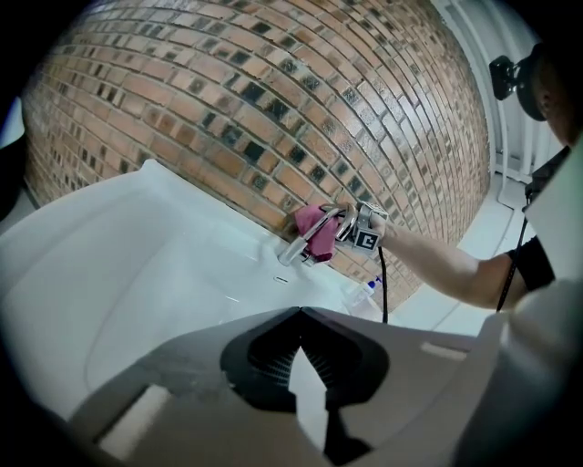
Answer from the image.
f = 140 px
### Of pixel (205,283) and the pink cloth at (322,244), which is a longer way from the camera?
The pink cloth at (322,244), it's more distant.

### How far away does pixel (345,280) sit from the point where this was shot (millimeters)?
The camera is 615 millimeters from pixel (345,280).

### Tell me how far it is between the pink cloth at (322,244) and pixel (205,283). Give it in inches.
About 12.5 inches apart.

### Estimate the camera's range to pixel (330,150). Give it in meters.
It's roughly 0.346 meters from the lens.

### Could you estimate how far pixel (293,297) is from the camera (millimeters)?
That's 412 millimeters.

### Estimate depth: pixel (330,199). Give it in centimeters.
Pixel (330,199) sits about 42.3 centimeters away.

